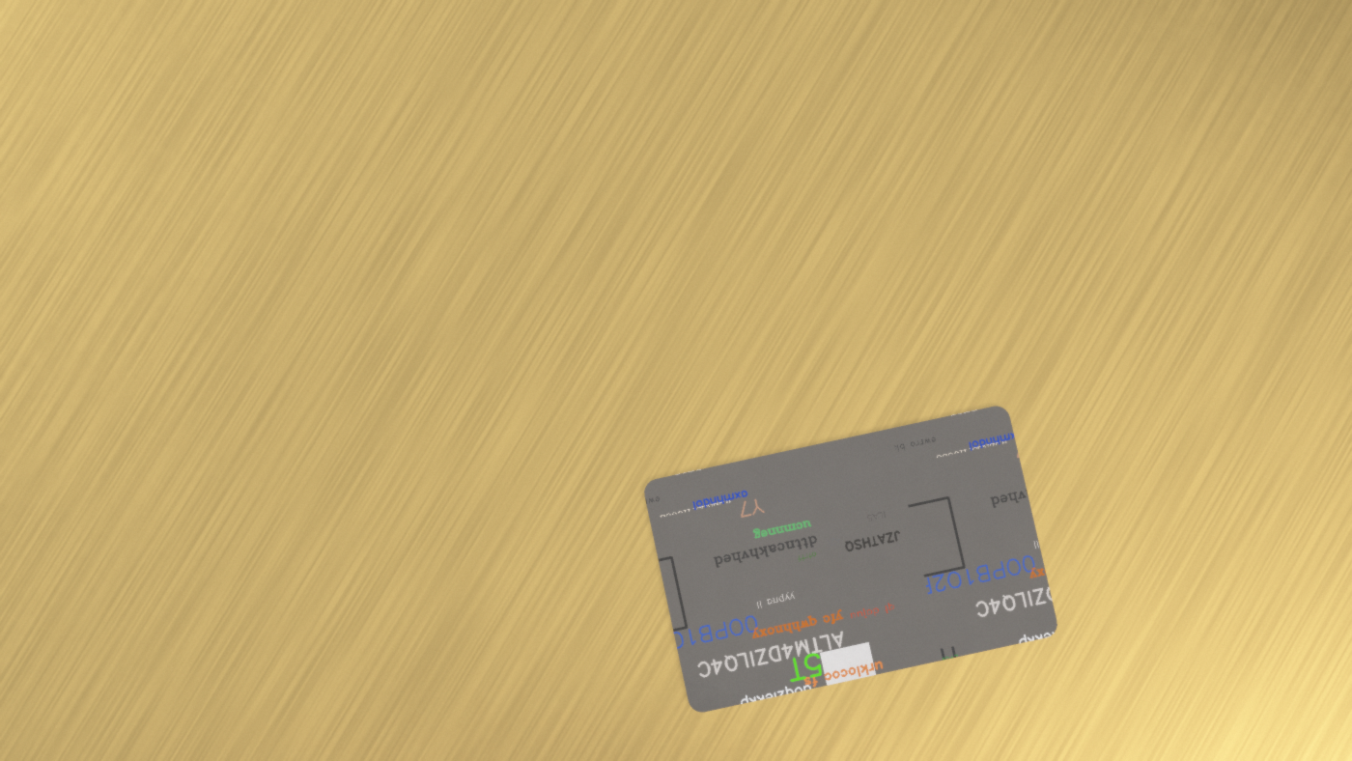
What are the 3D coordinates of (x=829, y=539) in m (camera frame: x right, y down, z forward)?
(0.035, 0.036, 0.372)

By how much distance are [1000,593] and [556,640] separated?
10.2 cm

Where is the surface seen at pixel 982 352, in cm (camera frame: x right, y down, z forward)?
(7.1, -0.7, 37.6)

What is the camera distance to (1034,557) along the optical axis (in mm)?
372

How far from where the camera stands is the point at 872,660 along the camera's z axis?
14.56 inches

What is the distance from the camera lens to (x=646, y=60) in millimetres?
381

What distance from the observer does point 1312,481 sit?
374mm

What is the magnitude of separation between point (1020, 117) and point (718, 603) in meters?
0.133

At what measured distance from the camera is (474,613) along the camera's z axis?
14.63 inches

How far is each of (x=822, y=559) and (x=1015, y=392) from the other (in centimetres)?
5.9

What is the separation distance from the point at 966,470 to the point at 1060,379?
31 mm

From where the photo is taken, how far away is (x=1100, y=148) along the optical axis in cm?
38.0

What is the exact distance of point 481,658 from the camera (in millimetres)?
371

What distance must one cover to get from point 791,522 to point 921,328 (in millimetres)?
54

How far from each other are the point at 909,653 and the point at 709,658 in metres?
0.046

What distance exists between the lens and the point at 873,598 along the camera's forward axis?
371 millimetres

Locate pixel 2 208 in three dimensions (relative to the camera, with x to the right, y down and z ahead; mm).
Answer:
(-157, -40, 379)

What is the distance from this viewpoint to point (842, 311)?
14.84 inches
